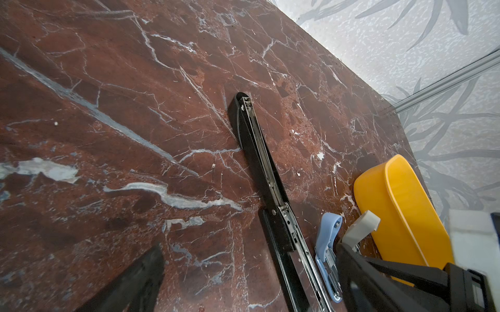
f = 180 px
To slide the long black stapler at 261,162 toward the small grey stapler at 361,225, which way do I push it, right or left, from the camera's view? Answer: Right
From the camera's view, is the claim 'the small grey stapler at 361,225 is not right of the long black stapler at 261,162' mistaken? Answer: Yes
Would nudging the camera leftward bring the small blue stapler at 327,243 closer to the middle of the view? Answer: No
